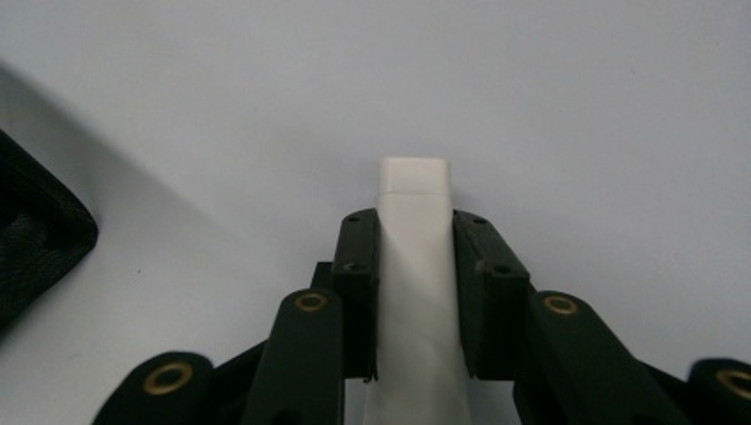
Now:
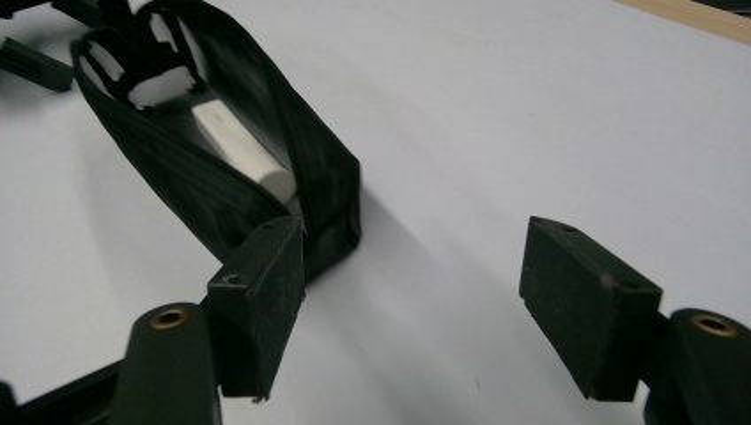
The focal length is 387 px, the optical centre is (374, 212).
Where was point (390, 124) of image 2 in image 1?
[141, 27]
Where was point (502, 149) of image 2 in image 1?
[318, 33]
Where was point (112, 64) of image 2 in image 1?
out of view
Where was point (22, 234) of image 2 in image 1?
out of view
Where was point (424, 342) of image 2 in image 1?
hidden
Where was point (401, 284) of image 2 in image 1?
[177, 288]
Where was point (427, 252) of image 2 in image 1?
[217, 222]
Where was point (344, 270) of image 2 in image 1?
[76, 291]
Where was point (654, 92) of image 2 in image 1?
out of view
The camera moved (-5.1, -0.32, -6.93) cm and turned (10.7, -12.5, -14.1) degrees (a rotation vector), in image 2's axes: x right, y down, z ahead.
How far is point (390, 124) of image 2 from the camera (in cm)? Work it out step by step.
Match in image 1: (141, 27)
Lens distortion: small
Corrected for the turn = (141, 27) rotated by (-10.7, 12.5, 14.1) degrees = (290, 87)
Parallax in x = 290 - 390 = -100 px
Pixels from centre = 290 - 374 = -84 px
Depth = (focal length * move right - pixels from centre * move ahead) / parallax = (387 * (-5.1) - (-84) * (-6.93)) / (-100) = (-1973.7 - 582.12) / (-100) = -2555.82 / (-100) = 25.6 cm
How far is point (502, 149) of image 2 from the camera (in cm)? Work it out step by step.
Match in image 1: (318, 33)
Lens distortion: small
Corrected for the turn = (318, 33) rotated by (-10.7, 12.5, 14.1) degrees = (437, 116)
Parallax in x = 437 - 502 = -65 px
Pixels from centre = 437 - 374 = 63 px
Depth = (focal length * move right - pixels from centre * move ahead) / parallax = (387 * (-5.1) - 63 * (-6.93)) / (-65) = (-1973.7 - (-436.59)) / (-65) = -1537.11 / (-65) = 23.6 cm
